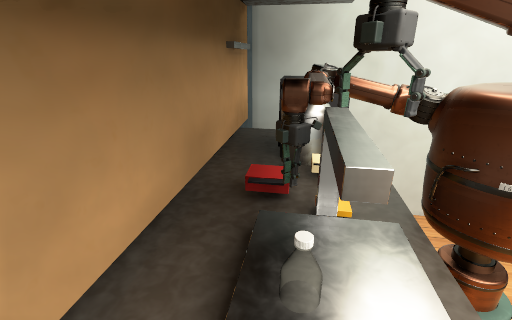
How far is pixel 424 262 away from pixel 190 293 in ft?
1.944

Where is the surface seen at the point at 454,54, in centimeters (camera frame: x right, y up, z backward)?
(151.6, 80.6, -208.5)

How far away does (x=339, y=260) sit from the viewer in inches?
24.73

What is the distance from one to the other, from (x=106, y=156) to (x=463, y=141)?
911 millimetres

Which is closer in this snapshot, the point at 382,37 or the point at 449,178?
the point at 382,37

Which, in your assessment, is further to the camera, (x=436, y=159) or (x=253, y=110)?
(x=253, y=110)

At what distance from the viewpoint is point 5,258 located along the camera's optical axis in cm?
36.9

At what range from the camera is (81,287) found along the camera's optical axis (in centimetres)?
50.6

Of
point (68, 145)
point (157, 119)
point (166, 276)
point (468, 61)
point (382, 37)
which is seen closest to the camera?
point (68, 145)

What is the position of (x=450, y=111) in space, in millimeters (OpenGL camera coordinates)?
(579, 144, -813)

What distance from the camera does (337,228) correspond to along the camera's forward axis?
74.4 centimetres

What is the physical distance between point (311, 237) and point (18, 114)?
480mm

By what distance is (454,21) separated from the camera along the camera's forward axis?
2012 mm

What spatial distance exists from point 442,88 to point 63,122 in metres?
2.554

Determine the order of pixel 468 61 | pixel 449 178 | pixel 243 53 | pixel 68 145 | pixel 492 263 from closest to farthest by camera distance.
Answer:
pixel 68 145
pixel 449 178
pixel 492 263
pixel 243 53
pixel 468 61

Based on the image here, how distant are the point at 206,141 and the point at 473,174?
0.892 metres

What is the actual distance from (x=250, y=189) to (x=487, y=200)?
0.703 meters

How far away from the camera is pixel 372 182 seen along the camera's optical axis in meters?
0.346

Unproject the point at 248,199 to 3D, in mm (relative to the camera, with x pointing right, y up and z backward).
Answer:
(-28, -146, -1012)

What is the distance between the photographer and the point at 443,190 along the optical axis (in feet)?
2.774

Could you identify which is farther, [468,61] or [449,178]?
[468,61]

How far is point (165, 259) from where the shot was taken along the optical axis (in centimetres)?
71.5

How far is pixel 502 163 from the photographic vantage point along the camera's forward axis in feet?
2.297
